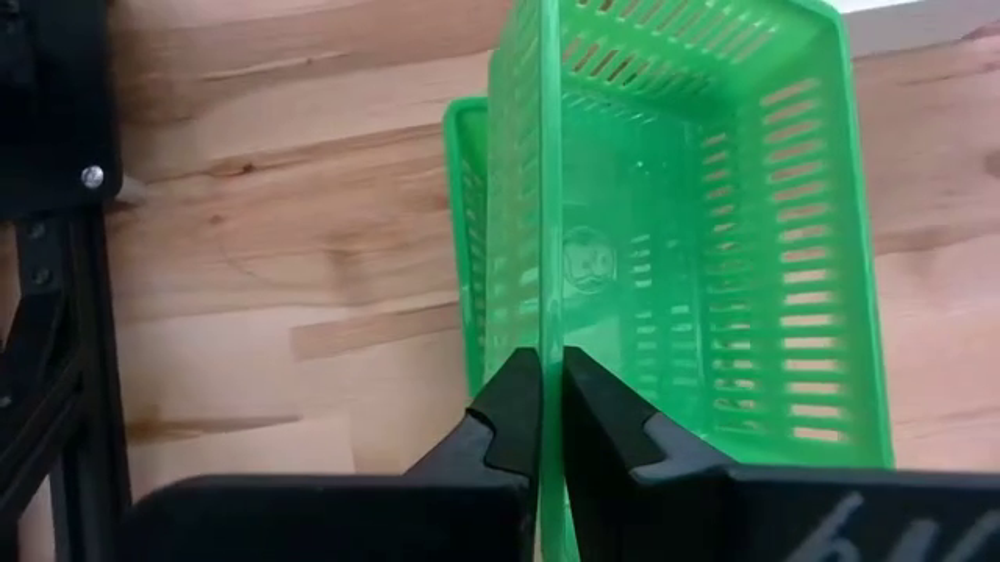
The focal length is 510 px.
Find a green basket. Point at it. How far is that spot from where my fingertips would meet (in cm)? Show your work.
Where the fingertips would meet: pixel (550, 374), depth ~ 11.0 cm
Green basket: pixel (658, 195), depth ~ 19.2 cm
Forward = object depth - fingertip depth = 19.2 - 11.0 = 8.2 cm
Right of the fingertips ~ 4.9 cm
Down from the fingertips ~ -5.3 cm
Straight-line distance = sqrt(forward**2 + right**2 + down**2) = sqrt(8.2**2 + 4.9**2 + (-5.3)**2) = 10.9 cm
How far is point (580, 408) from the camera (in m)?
0.077
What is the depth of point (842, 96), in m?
0.165
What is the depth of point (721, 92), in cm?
19.0
